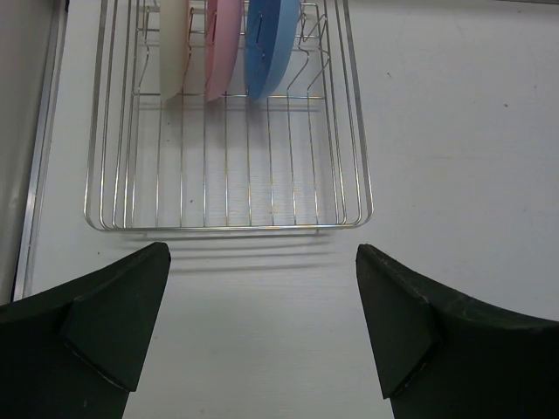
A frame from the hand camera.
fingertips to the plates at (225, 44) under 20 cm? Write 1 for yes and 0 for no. 0
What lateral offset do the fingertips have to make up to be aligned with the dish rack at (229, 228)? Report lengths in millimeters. Left: 53 mm
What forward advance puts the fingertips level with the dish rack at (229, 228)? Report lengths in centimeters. 19 cm
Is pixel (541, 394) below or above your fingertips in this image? Below
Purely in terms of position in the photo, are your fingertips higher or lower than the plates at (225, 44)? Lower
